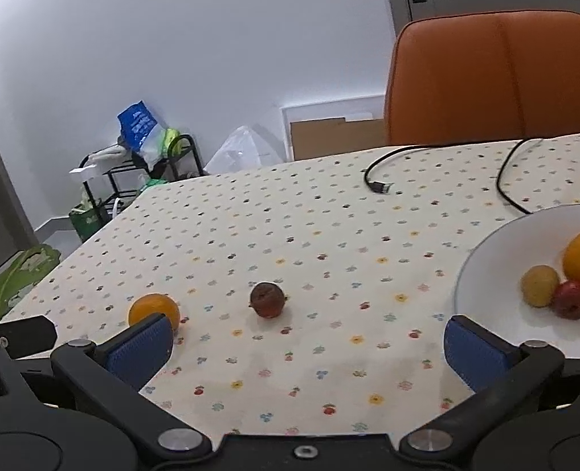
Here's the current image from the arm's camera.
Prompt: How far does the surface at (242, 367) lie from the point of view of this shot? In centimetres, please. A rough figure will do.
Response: The camera is 27 centimetres from the surface at (242, 367).

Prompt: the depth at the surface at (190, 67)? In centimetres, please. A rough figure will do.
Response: Maybe 178 centimetres.

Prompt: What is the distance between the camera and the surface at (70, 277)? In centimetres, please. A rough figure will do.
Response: Around 43 centimetres.

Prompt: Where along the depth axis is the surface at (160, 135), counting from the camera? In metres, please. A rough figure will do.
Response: 1.90 metres from the camera.

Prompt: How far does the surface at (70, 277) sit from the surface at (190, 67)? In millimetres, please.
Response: Best guess: 1580 millimetres.

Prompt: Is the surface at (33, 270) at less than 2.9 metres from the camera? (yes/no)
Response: yes

